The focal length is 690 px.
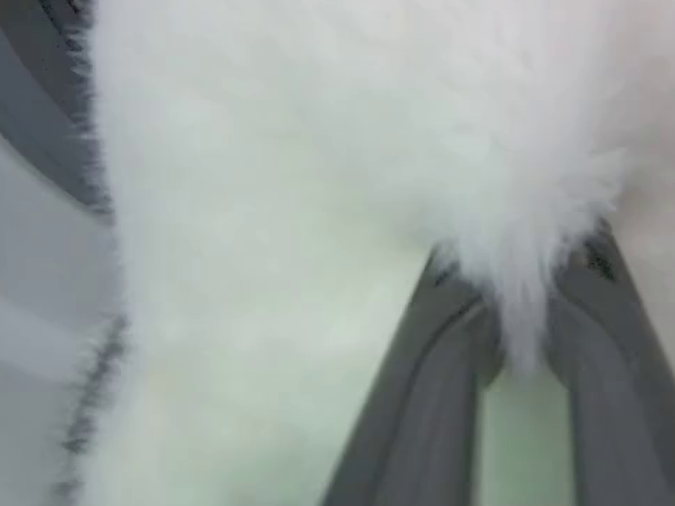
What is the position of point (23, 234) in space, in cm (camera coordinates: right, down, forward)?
(-13.6, -1.1, 36.4)

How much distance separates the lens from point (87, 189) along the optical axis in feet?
1.130

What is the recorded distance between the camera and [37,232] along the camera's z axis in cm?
36.3

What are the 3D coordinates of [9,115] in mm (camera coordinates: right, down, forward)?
(-129, -57, 324)

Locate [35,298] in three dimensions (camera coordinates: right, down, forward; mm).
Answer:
(-138, 20, 386)

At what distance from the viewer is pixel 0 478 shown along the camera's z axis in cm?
44.6

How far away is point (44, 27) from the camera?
1.074ft

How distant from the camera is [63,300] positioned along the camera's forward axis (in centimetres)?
38.7

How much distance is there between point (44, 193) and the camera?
1.147 feet

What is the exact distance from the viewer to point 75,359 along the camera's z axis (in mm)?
396

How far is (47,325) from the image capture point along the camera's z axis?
0.394 meters

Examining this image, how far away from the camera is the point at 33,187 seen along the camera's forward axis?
34.8cm
